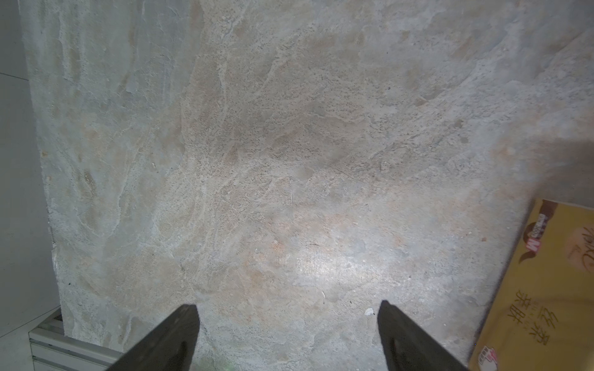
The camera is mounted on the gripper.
<question>Can you tell how far the point at [322, 195] is from the camera?</question>
<answer>19.4cm.</answer>
<question>Which is the more distant of the point at [156, 236] and the point at [173, 93]?</question>
<answer>The point at [156, 236].</answer>
<question>Please tell me the depth of the point at [389, 74] as seen from the camera.</question>
<answer>16.7cm.</answer>
<question>Please tell me whether the point at [70, 268] or the point at [283, 80] is farther from the camera.</question>
<answer>The point at [70, 268].</answer>
<question>Tell me the distance between the camera and the point at [364, 255].</question>
<answer>19.5cm.</answer>
<question>How far is the point at [322, 195] from the point at [389, 74]?</question>
<answer>10.8cm.</answer>
